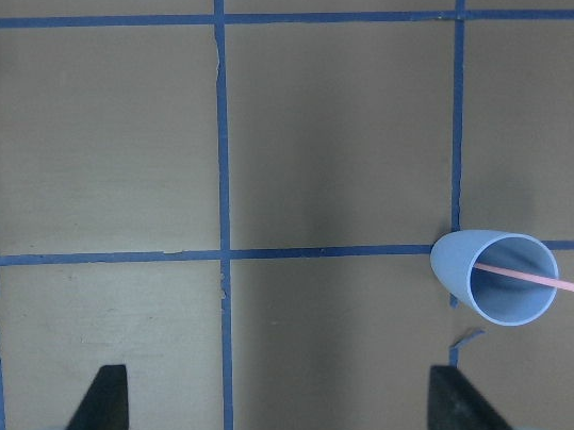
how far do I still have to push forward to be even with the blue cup The blue cup is 28.6cm ahead.
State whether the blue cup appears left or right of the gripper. Should be right.
